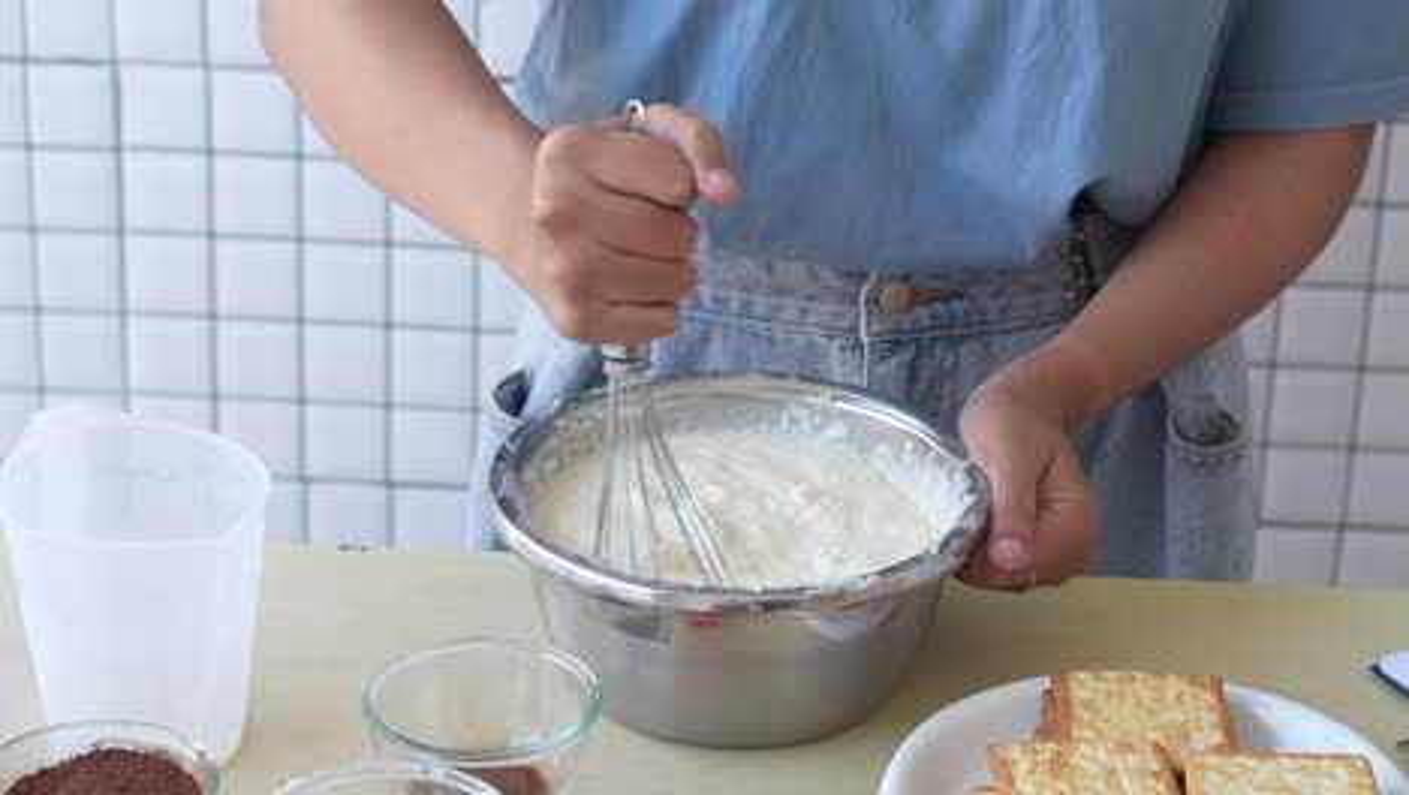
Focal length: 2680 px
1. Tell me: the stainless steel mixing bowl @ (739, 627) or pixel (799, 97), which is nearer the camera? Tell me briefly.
The stainless steel mixing bowl @ (739, 627), it seems.
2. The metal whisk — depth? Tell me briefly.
4 feet, roughly.
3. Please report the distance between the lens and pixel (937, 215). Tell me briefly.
That's 5 feet.
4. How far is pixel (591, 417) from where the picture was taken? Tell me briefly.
The depth is 5 feet.
